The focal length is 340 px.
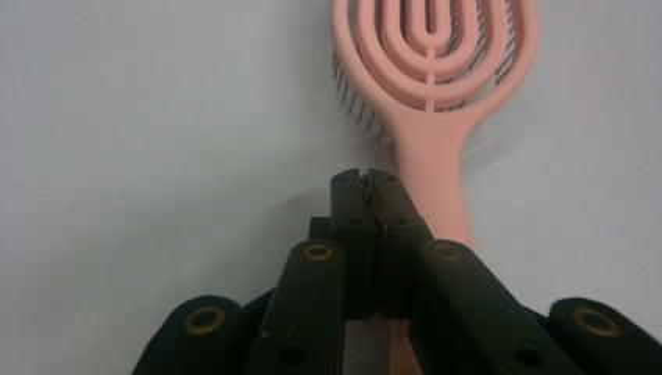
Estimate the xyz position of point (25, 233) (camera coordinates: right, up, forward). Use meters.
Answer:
(-0.109, -0.016, 0.120)

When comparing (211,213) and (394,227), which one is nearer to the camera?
(394,227)

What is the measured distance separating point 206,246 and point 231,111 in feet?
0.187

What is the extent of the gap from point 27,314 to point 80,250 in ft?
0.078

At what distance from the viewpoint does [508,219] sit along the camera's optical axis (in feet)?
0.416

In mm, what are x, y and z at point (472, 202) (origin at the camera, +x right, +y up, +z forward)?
(54, -5, 129)

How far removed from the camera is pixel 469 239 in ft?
0.296

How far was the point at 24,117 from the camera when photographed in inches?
5.46

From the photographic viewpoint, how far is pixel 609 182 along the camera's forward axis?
134 mm

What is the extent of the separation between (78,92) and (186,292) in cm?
10.1

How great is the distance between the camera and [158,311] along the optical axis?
4.43 inches

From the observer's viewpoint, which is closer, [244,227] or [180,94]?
[244,227]

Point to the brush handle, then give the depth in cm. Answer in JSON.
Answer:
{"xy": [437, 172], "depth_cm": 10.6}

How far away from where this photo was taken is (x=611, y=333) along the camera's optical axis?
0.054 metres

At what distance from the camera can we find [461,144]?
0.367ft

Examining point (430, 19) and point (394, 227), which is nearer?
point (394, 227)

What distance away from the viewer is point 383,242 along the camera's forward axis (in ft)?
0.249
